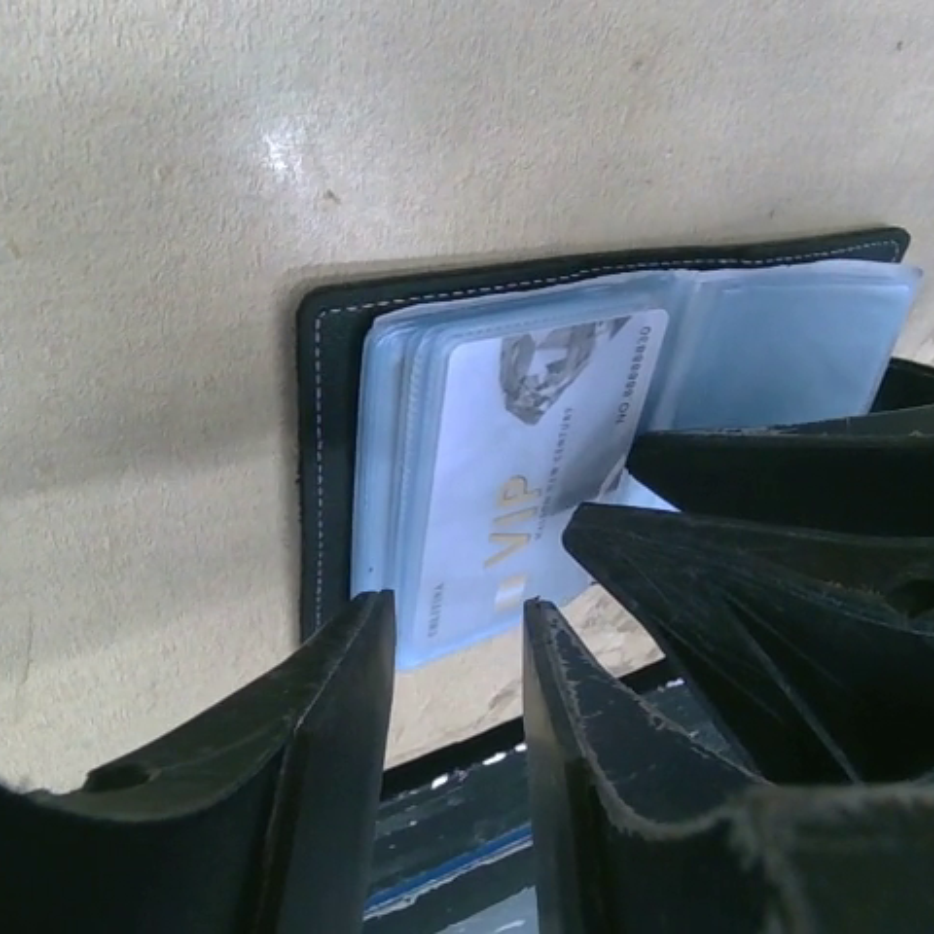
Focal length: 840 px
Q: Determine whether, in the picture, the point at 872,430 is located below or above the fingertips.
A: above
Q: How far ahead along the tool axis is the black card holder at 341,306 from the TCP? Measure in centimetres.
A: 4.0
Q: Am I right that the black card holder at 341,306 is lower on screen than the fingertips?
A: no
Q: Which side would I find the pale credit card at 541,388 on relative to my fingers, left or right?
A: right
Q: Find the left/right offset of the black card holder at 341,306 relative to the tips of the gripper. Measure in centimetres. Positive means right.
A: -2.0
